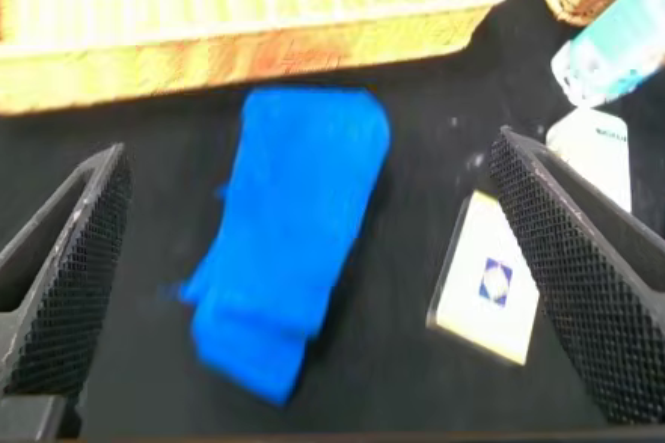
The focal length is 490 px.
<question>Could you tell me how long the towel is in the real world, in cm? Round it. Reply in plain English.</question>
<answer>Physically, the towel is about 18 cm in length.</answer>
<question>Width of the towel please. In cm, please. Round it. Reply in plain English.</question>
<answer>A gripper closing on the towel needs an opening of about 8 cm.</answer>
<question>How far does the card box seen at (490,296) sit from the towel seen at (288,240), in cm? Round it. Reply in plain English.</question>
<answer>The card box lies at a distance from the towel of about 14 cm.</answer>
